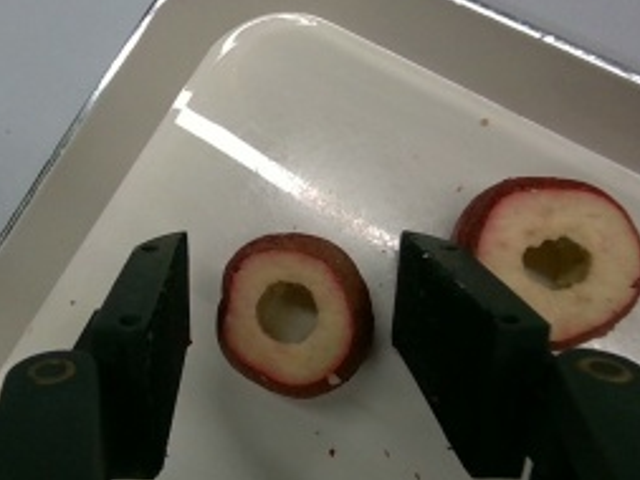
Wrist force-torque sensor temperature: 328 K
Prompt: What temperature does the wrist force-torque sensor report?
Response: 328 K

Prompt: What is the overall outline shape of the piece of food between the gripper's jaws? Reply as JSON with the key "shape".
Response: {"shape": "round"}

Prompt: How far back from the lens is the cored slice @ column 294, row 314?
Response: 0.101 metres.

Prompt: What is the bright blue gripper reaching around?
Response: The gripper is black, not blue; it's around a hollowed-out food piece.

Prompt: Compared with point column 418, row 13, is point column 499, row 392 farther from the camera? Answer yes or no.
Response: No.

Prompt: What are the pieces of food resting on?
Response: A pale tray

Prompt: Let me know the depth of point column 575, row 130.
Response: 0.115 metres.

